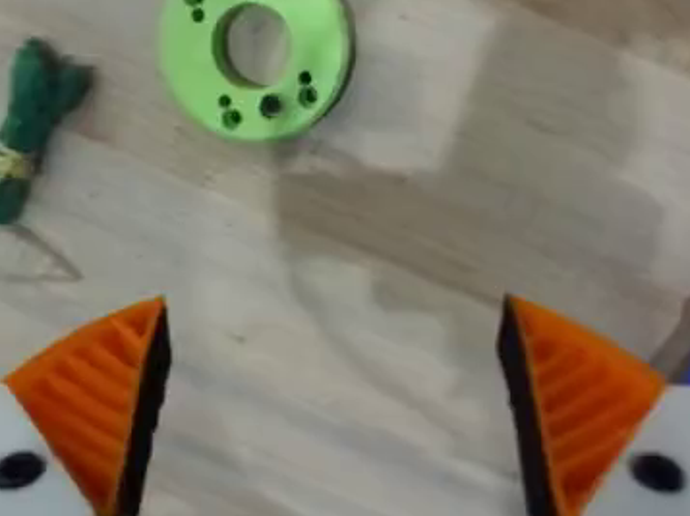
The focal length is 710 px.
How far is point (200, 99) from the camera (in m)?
0.34
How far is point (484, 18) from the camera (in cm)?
32.5
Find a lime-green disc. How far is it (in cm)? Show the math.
Pixel: (221, 97)
Endpoints: (161, 43), (352, 43)
Apparent span = 352 − 161 = 191 px
Actual span ≈ 8.9 cm
Depth = focal length × actual span / apparent span = 710 × 8.9 / 191 = 33.1 cm
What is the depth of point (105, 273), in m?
0.40
